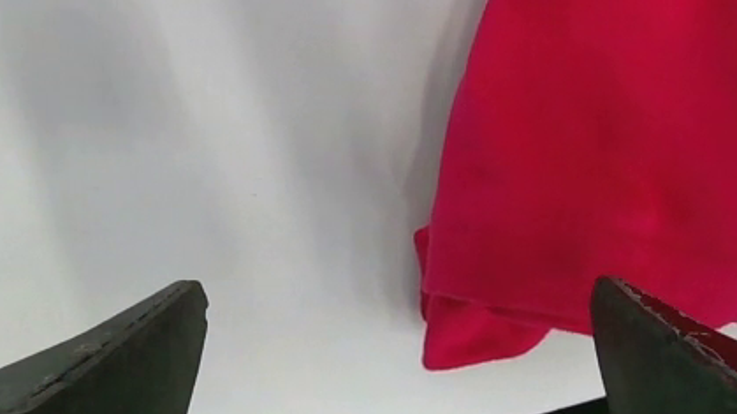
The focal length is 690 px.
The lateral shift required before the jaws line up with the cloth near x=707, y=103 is 8 centimeters to the right.
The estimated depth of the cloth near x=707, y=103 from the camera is 17 centimeters.
